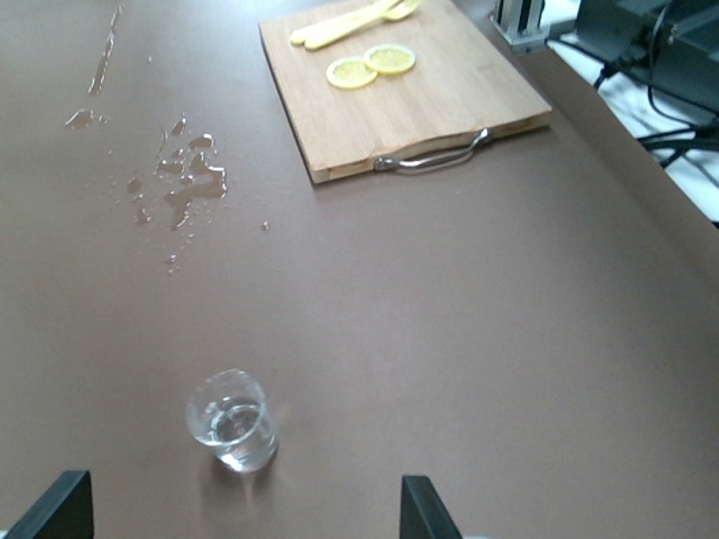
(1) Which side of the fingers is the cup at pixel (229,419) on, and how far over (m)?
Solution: 0.027 meters to the left
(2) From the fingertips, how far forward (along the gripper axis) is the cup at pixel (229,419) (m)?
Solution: about 0.204 meters
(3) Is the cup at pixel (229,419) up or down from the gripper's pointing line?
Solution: down
